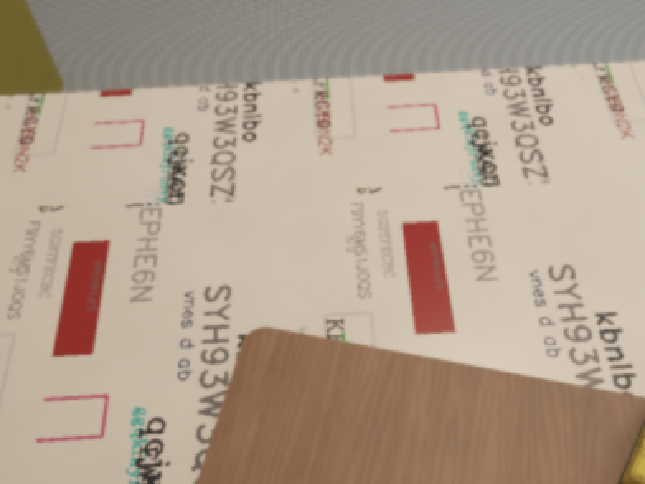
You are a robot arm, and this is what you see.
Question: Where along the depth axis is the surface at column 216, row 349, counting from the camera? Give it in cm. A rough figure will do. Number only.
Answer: 43

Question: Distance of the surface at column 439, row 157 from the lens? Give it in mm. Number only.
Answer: 511

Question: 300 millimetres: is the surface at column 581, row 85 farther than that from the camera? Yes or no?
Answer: yes

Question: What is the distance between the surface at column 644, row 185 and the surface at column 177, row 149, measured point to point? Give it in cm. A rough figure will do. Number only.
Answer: 33

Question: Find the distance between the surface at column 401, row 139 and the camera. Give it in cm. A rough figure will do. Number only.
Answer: 52

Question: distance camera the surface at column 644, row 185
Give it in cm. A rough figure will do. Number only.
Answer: 49

